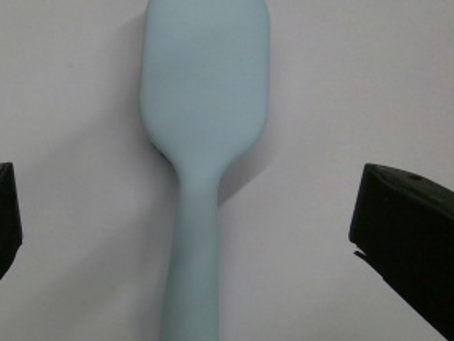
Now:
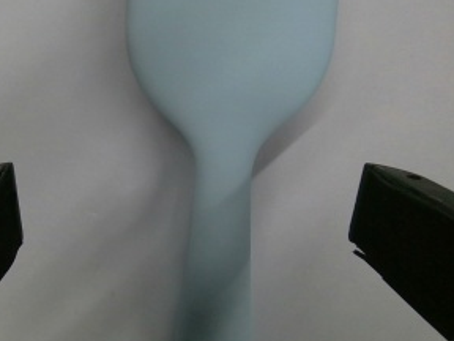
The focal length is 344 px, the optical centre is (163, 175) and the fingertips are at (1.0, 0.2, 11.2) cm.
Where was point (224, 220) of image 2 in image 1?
[201, 230]
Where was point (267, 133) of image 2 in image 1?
[229, 160]
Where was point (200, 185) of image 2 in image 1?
[183, 201]
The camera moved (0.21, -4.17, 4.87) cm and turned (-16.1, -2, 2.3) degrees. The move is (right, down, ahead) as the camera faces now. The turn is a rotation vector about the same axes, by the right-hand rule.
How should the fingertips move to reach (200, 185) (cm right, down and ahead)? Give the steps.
Same point in image 1: (183, 201)
Lens distortion: small
With the camera's turn undone = (183, 201) rotated by (16.1, 2, -2.3) degrees = (195, 102)
Disparity in y = 102 - 185 = -83 px
Pixels from centre = 102 - 175 = -73 px
Depth = (focal length × move down - pixels from centre × move ahead) / disparity = (344 × (-4.17) - (-73) × 4.87) / (-83) = (-1434.48 - (-355.51)) / (-83) = -1078.97 / (-83) = 13.0 cm
Right of the camera = (x - centre x) × depth / focal length = (200 - 163) × 13.0 / 344 = 1.4 cm
Down from the camera = (y - centre y) × depth / focal length = (185 - 175) × 13.0 / 344 = 0.4 cm
Offset = (right, down, depth) - fingertips = (1.4, 0.4, 13.0) - (1.0, 0.2, 11.2) = (0.4, 0.2, 1.8) cm
Between the fingers? no
